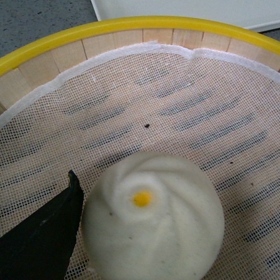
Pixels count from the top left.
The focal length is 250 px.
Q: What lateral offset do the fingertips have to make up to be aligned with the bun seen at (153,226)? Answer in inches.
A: 0.5 to the left
